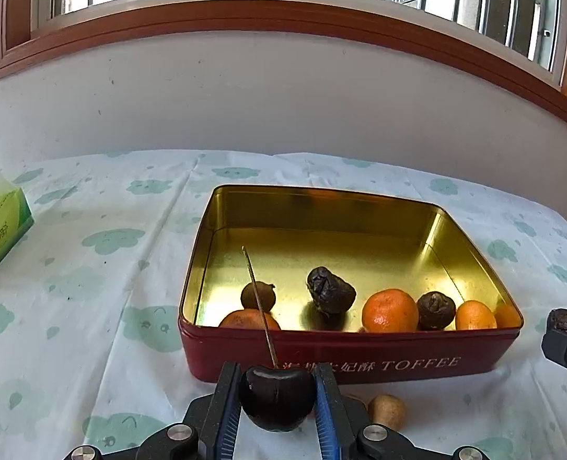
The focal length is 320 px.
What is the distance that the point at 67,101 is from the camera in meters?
0.572

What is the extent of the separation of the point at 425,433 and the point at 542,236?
47.2 centimetres

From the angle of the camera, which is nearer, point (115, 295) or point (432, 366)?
point (432, 366)

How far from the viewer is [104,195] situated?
1.254 feet

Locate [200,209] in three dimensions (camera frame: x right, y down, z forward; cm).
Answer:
(-9.4, -2.6, 35.9)

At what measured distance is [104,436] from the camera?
134 millimetres

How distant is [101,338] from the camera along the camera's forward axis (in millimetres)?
195

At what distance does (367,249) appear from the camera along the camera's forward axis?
1.040 ft

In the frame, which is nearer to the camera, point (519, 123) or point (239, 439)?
point (239, 439)

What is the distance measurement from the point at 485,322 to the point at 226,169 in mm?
384

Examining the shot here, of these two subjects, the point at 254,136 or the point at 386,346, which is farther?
the point at 254,136

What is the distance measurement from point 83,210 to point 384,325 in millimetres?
363

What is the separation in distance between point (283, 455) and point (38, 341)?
0.197 metres

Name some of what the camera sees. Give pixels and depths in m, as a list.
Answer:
- red tin (347,360): 0.171 m
- dark cherry (275,398): 0.097 m

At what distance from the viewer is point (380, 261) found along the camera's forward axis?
0.303 metres

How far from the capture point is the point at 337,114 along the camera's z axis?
0.619m

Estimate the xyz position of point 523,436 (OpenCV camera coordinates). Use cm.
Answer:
(17.6, 13.6, 14.5)

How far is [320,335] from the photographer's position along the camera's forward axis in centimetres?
15.9
